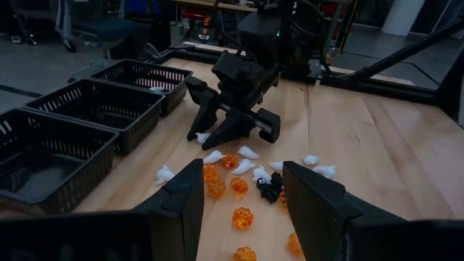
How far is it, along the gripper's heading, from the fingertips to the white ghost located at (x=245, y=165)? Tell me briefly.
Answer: Roughly 7.4 inches.
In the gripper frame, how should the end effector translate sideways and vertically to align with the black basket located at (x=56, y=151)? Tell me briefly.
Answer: It's 9.7 inches left and 2.9 inches down.
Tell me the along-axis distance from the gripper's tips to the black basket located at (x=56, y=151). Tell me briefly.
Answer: 7.3 inches more.
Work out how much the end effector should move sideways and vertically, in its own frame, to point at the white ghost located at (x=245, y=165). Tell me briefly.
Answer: It's 0.2 inches right and 3.7 inches down.
